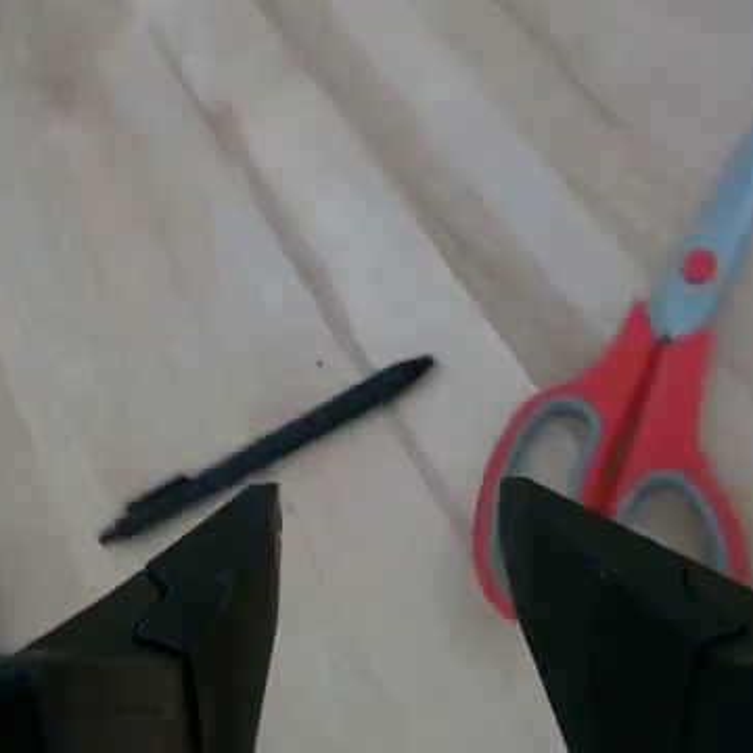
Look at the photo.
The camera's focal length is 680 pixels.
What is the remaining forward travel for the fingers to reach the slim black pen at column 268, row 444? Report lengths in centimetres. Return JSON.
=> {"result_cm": 12.5}
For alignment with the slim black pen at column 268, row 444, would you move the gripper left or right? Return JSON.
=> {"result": "left"}
